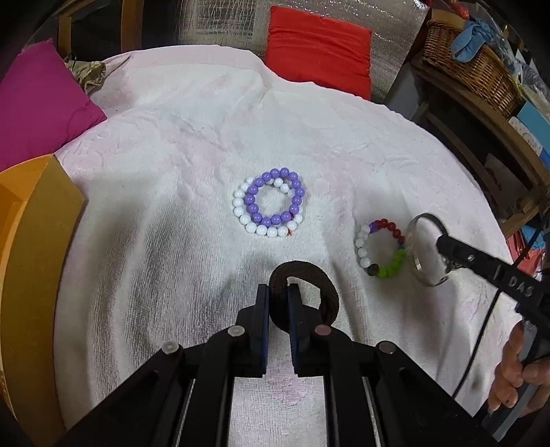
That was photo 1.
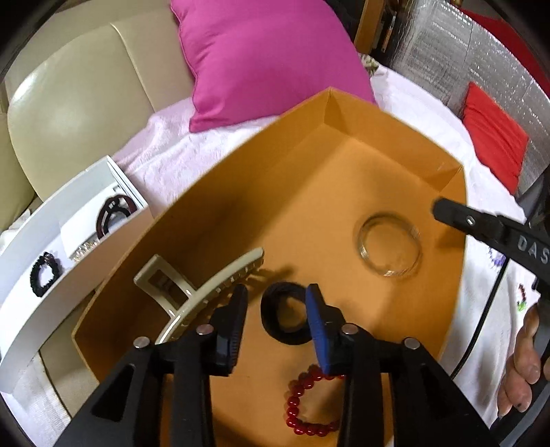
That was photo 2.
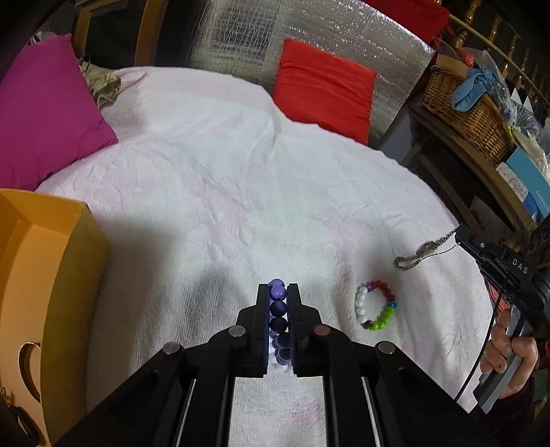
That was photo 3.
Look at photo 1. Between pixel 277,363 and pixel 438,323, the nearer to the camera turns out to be pixel 277,363.
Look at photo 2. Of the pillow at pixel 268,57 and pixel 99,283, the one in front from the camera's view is pixel 99,283.
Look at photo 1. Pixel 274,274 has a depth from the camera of 0.125 m.
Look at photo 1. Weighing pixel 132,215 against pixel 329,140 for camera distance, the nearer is pixel 132,215.
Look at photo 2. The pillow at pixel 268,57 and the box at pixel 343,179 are 0.188 m apart.
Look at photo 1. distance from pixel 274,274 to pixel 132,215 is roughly 0.129 m
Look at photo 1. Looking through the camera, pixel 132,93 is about 0.297 m away.
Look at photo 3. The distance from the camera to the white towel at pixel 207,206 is 0.226 m.
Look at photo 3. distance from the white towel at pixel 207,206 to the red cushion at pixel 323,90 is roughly 0.659 m
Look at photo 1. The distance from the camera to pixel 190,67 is 0.310 m.
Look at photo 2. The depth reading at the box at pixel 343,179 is 0.212 m.
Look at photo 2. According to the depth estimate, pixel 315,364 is 0.130 m from the camera.
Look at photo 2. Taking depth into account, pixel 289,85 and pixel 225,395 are 0.350 m apart.
